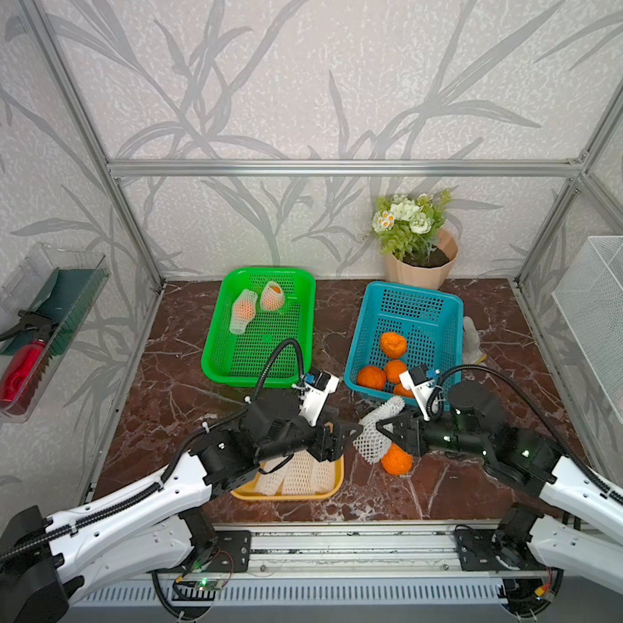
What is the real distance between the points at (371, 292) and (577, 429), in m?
0.604
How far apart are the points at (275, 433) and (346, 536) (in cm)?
37.8
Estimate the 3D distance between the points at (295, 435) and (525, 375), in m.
0.699
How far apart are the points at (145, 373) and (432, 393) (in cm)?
75.5
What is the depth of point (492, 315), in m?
1.140
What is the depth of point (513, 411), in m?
0.942
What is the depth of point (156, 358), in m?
1.045
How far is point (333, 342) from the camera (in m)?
1.089
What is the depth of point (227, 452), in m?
0.552
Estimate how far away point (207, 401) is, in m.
0.966
